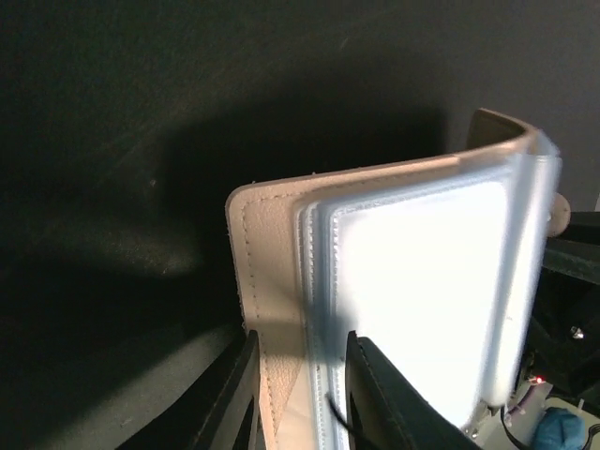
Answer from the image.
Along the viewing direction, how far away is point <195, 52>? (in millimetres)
81 millimetres.
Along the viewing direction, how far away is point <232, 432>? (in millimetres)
66 millimetres.
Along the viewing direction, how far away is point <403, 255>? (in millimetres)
101 millimetres.
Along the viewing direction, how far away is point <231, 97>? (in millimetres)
89 millimetres.
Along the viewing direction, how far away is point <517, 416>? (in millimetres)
490 millimetres.
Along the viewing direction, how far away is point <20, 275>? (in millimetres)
68 millimetres.
